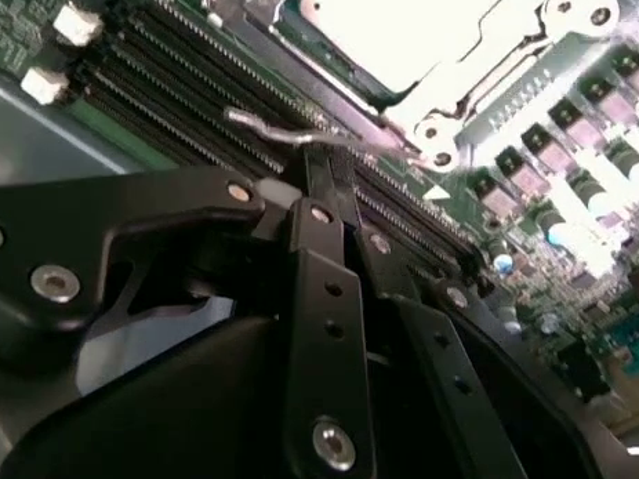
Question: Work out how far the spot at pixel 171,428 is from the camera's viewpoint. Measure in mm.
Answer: 66 mm.

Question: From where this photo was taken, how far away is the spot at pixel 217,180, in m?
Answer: 0.113 m.

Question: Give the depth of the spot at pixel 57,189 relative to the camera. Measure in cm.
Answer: 8.5 cm.

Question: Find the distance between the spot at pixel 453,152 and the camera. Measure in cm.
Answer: 17.0 cm.

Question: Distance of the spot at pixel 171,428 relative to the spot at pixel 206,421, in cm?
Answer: 0.5 cm.

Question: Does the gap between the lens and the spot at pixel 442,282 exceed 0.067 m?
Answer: Yes.

